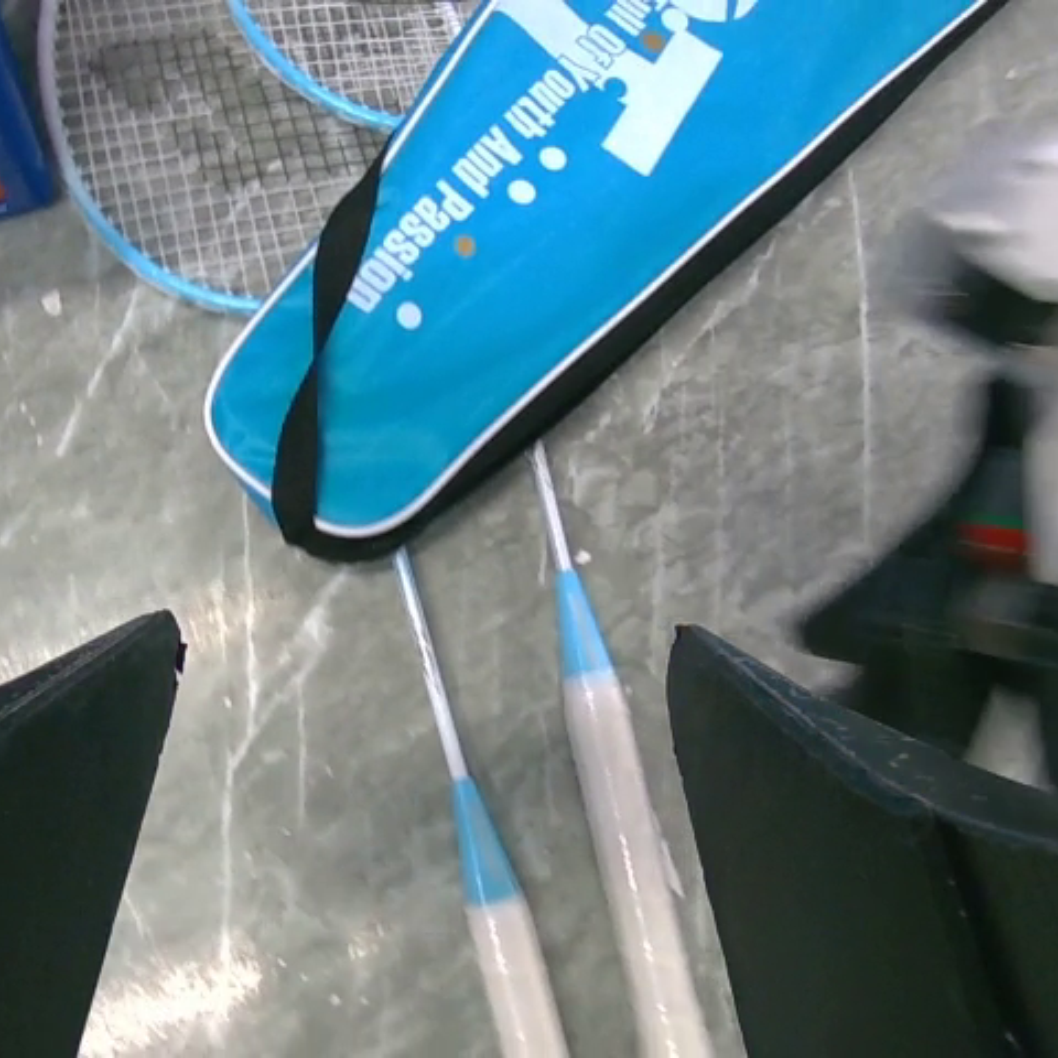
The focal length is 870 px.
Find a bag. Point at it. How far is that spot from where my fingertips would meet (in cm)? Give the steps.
Where the fingertips would meet: at (421, 637), depth ≈ 14.9 cm
Bag: at (594, 153), depth ≈ 38.3 cm
Forward = object depth - fingertip depth = 38.3 - 14.9 = 23.4 cm
Right of the fingertips ≈ 6.8 cm
Down from the fingertips ≈ -18.8 cm
Total distance = √(forward² + right² + down²) = √(23.4² + 6.8² + (-18.8)²) = 30.8 cm
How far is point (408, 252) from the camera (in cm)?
35.7
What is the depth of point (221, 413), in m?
0.342
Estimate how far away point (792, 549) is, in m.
0.401
